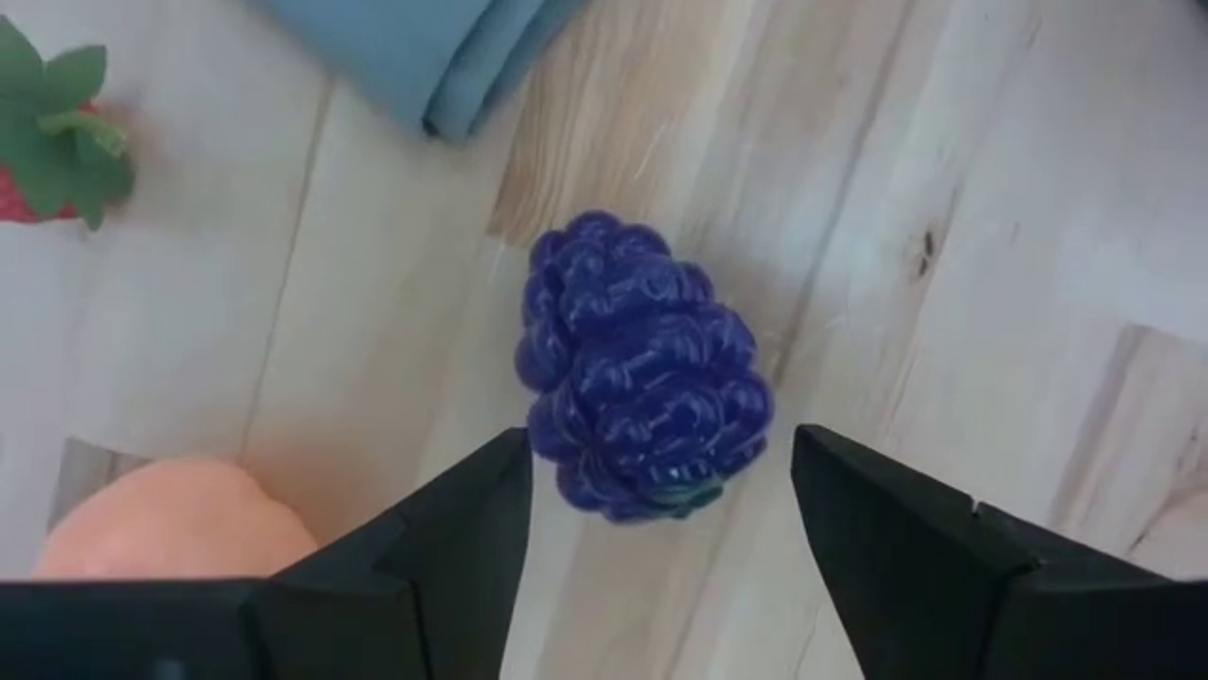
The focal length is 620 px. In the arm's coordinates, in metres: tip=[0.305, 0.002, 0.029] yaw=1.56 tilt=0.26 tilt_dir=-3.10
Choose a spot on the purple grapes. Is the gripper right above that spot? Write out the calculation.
Purple grapes: at (642, 369)
Going straight down, the gripper lands at: (665, 448)
Offset right in the image ≈ -0.004 m
Offset up in the image ≈ 0.014 m
Image right, in the arm's axes = (cos(yaw), sin(yaw)) = (cos(1.56), sin(1.56)) = (0.011, 1.000)
Image up, in the arm's axes = (-sin(yaw), cos(yaw)) = (-1.000, 0.011)
Move = offset right × image right + offset up × image up = -0.004 × (0.011, 1.000) + 0.014 × (-1.000, 0.011) = (-0.014, -0.004) m
Goal = tip + move = (0.305, 0.002) + (-0.014, -0.004) = (0.291, -0.002) m
Length of the move = √((-0.014)² + (-0.004)²) = 0.015 m
Lined up (within 0.02 m)? 0.015 < 0.02, so yes
